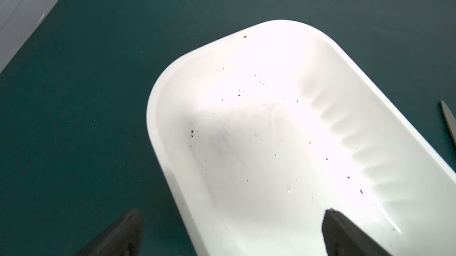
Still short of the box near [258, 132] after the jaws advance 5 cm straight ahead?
Yes
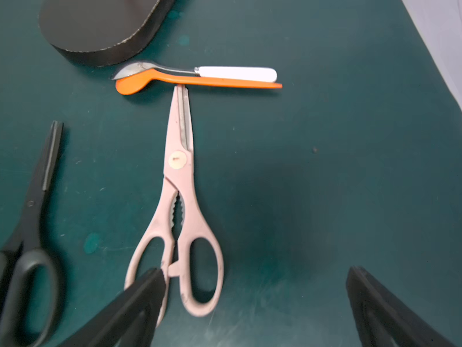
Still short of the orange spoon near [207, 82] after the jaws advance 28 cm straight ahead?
No
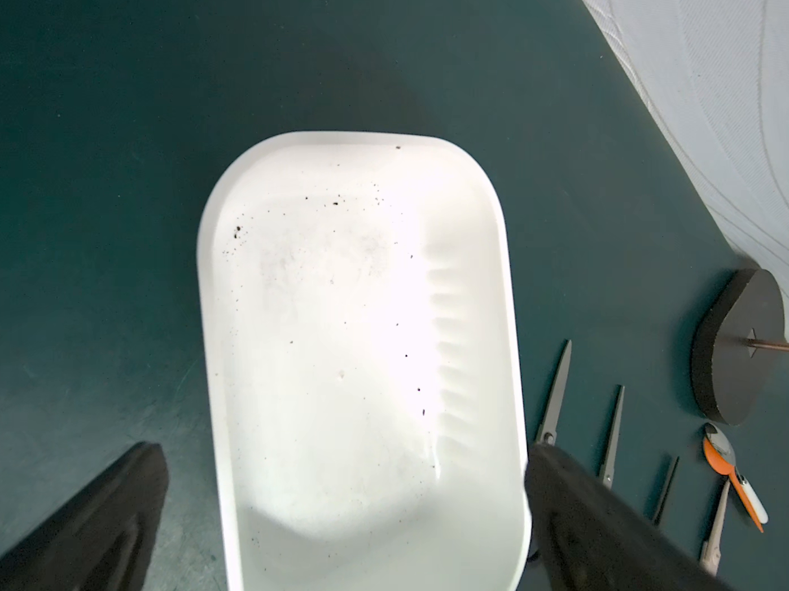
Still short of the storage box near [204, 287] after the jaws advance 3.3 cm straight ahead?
Yes
